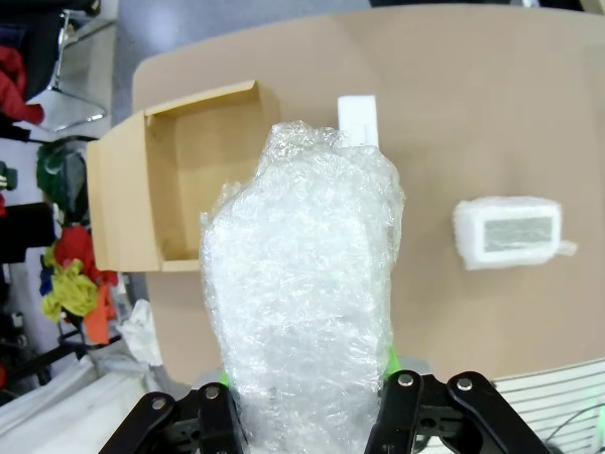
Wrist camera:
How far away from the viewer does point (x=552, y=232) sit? 415mm
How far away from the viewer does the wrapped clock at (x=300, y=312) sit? 102mm
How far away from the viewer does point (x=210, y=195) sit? 570mm
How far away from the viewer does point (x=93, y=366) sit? 1685mm
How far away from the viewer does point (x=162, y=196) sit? 534mm
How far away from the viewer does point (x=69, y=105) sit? 1714mm
